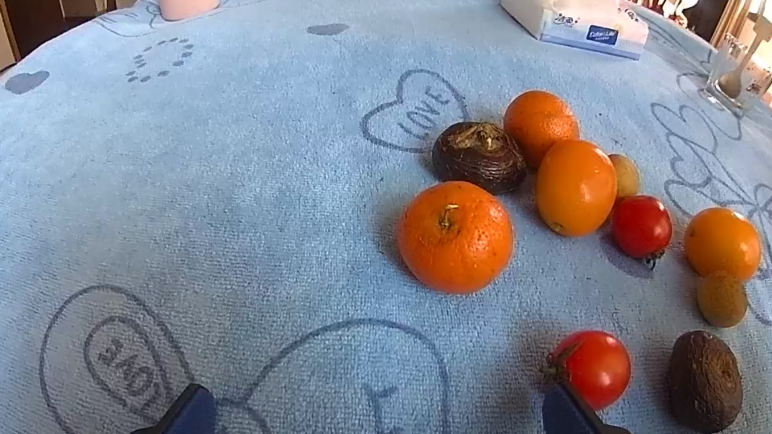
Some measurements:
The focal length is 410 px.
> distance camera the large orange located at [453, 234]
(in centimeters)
The range from the camera to the large orange located at [453, 234] is 12.1 centimetres.
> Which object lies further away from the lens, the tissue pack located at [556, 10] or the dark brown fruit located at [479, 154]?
Out of the tissue pack located at [556, 10] and the dark brown fruit located at [479, 154], the one further from the camera is the tissue pack.
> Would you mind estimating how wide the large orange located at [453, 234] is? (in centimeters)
The large orange located at [453, 234] measures 3.6 centimetres across.
